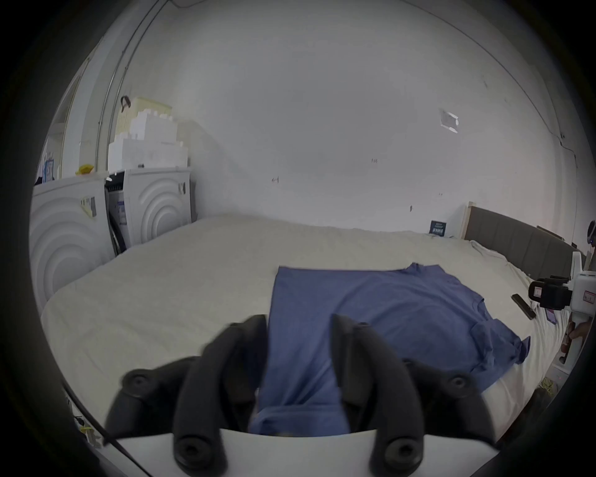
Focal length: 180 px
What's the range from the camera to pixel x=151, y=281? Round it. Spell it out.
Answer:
thirty-six centimetres
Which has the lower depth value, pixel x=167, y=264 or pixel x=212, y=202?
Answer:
pixel x=167, y=264
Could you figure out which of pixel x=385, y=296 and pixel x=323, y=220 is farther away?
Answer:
pixel x=323, y=220
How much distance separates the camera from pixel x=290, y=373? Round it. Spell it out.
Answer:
twenty-two centimetres
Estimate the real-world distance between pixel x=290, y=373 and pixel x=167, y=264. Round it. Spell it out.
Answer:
forty-eight centimetres
